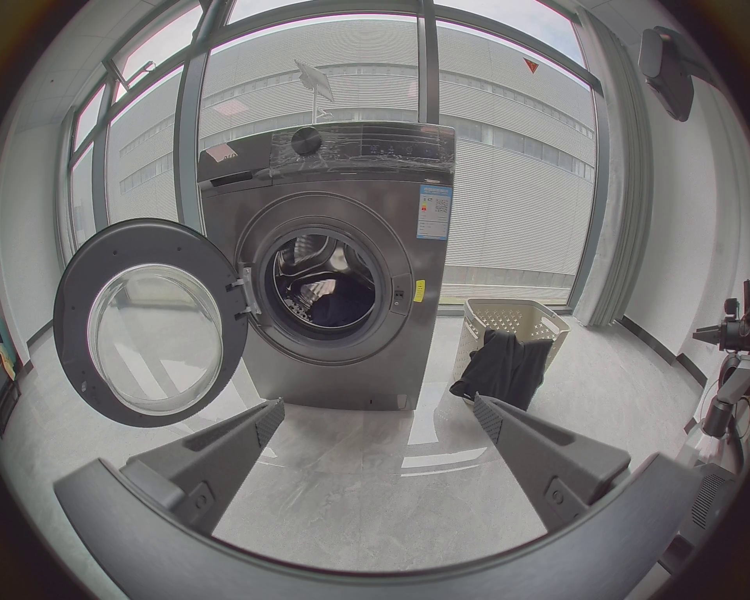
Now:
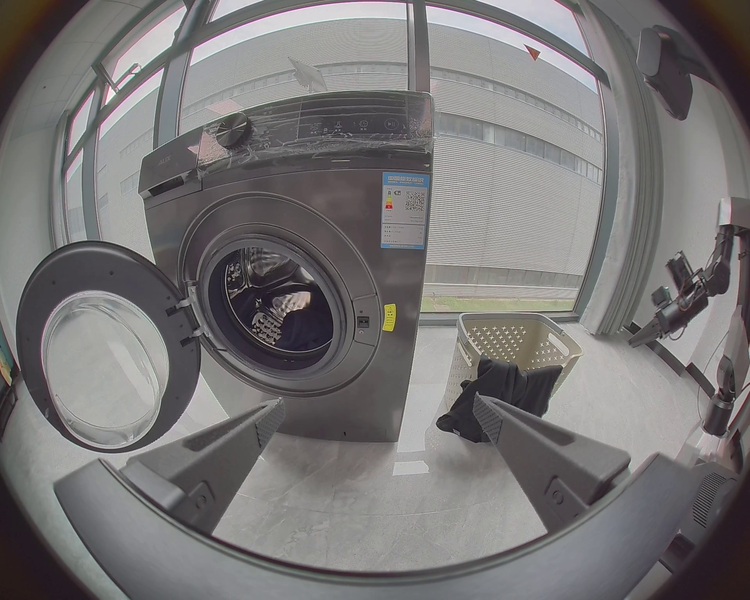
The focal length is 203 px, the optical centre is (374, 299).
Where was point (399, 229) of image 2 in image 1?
[430, 225]
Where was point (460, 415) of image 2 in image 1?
[471, 379]
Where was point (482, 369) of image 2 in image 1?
[487, 338]
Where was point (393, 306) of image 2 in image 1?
[423, 281]
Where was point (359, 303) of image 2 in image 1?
[397, 280]
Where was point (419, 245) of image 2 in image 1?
[443, 237]
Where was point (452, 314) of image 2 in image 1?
[457, 306]
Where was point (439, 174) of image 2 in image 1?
hidden
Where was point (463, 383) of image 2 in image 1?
[471, 353]
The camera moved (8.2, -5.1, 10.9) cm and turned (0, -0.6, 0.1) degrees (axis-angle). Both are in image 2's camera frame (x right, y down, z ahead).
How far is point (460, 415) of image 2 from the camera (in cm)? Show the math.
Match in image 1: (471, 379)
Lens distortion: too large to triangulate
Depth by eye ≈ 45.6 cm
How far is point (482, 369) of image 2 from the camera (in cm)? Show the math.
Match in image 1: (487, 338)
Lens distortion: too large to triangulate
Depth by eye ≈ 42.3 cm
